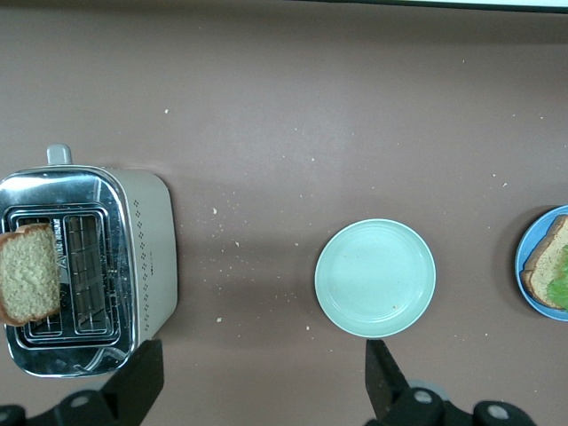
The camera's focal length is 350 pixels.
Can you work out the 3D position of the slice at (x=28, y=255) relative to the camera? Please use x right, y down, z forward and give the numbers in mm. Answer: [-282, 42, 373]
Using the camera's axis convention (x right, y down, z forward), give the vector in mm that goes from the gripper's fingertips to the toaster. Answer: [-188, -62, 219]
